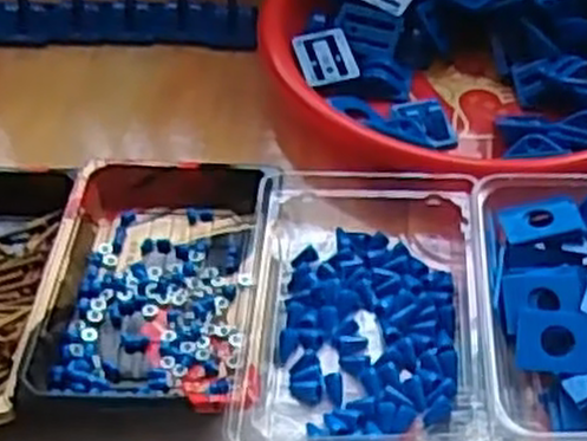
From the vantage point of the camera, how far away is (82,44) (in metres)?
0.67

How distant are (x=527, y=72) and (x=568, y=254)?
170 millimetres

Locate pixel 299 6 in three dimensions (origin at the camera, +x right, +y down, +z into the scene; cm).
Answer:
(0.6, -14.9, 65.3)

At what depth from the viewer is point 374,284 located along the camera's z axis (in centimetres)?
49.7

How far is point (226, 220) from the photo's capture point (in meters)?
0.55

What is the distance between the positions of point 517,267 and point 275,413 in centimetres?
14.4

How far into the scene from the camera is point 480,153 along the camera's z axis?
582 mm

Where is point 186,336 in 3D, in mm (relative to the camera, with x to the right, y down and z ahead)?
(-53, 60, 487)

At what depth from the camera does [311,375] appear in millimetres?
462

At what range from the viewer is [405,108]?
58.9cm

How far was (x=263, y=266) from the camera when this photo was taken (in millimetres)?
499

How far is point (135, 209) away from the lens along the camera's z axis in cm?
55.3

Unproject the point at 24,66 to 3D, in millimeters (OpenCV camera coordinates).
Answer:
(-175, -103, 665)

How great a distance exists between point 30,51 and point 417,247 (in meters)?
0.31

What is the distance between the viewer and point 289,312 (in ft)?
1.60

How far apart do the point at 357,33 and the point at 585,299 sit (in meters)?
0.26

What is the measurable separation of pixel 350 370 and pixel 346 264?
0.07 m
